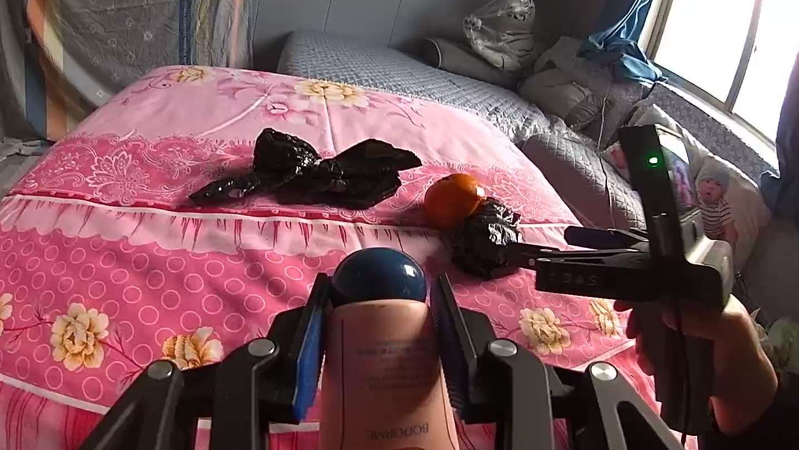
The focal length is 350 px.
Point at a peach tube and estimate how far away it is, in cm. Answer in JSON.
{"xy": [392, 413], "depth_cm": 8.0}
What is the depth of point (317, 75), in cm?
104.1
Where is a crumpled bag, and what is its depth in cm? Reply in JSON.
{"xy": [481, 242], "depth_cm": 28.2}
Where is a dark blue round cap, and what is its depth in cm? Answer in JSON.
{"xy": [380, 275], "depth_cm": 10.7}
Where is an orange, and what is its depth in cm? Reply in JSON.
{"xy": [453, 199], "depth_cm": 32.9}
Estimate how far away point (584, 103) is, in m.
1.50
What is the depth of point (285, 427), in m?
0.15
